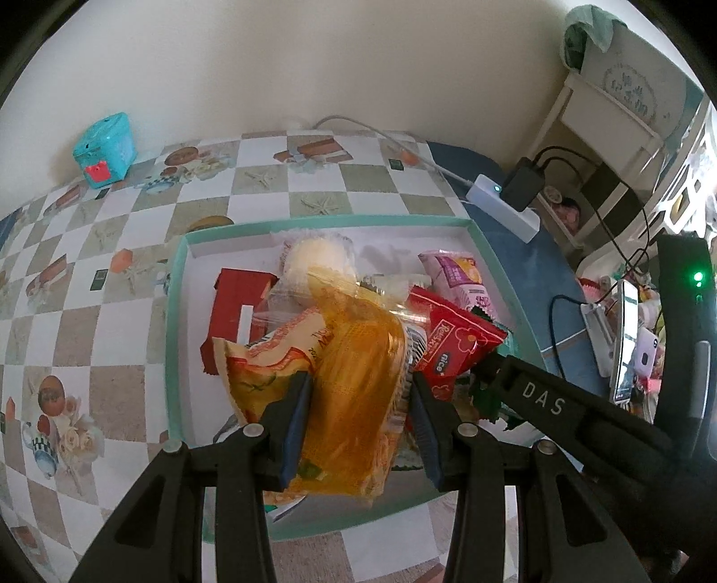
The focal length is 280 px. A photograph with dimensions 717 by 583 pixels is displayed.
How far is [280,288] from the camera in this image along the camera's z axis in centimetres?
18.7

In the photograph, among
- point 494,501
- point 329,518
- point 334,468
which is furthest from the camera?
point 329,518

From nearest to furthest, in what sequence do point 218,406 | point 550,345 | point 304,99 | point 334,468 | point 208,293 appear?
point 334,468 < point 218,406 < point 208,293 < point 550,345 < point 304,99

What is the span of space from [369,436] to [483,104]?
538 mm

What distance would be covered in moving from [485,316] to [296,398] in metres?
0.140

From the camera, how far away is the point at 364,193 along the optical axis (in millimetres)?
302

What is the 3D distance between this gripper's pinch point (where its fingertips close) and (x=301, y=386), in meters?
0.037

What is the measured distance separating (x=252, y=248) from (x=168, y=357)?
0.394ft

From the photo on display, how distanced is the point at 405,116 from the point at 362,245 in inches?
11.49

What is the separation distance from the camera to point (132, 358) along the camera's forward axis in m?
0.165

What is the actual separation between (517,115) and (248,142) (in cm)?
49.5

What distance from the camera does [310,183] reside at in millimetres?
294

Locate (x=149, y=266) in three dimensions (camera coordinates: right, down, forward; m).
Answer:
(-0.197, -0.040, 0.204)

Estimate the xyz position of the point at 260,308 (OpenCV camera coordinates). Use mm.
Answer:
(-66, 0, 180)

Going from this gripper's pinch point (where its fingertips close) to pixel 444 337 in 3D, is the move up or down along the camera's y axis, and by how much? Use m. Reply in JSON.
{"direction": "up", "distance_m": 0.019}

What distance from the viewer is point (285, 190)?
0.281 m

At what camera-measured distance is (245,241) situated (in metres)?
0.221

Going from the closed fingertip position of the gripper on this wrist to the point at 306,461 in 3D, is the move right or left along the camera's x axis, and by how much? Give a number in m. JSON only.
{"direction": "left", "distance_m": 0.020}

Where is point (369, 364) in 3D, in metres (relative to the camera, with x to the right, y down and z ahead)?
(0.004, 0.022, 0.105)

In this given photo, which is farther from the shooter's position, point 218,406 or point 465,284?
point 465,284

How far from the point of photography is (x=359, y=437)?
9.7 centimetres

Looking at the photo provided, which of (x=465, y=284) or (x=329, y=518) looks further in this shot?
(x=465, y=284)

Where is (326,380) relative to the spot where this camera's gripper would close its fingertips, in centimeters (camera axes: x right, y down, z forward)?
(-1.2, -0.6, -2.4)

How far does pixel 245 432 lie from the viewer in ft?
0.243

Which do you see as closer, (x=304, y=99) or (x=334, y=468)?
(x=334, y=468)

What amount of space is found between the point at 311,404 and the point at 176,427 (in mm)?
108

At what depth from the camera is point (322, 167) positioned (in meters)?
0.315
